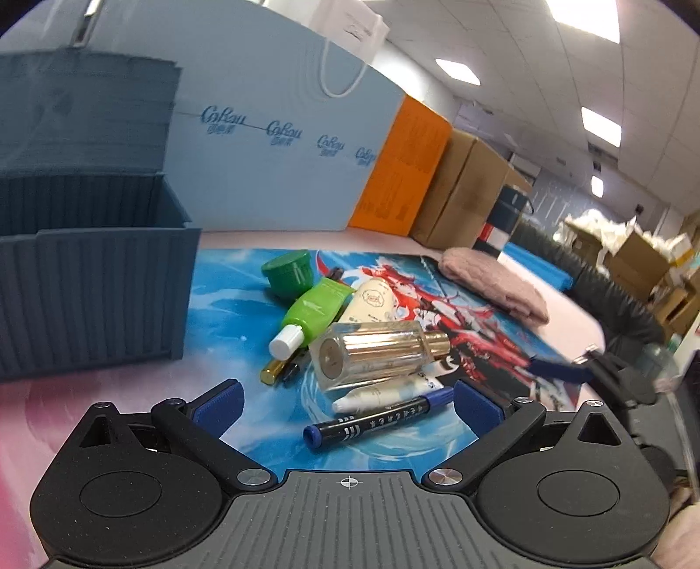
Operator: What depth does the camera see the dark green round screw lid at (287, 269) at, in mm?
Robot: 276 mm
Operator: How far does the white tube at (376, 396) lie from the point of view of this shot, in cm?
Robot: 22 cm
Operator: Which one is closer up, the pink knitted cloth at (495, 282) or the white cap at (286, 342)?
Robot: the white cap
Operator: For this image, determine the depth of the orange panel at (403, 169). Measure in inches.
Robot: 24 in
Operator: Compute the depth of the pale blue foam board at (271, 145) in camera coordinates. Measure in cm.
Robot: 35 cm
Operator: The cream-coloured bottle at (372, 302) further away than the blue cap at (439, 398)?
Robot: yes
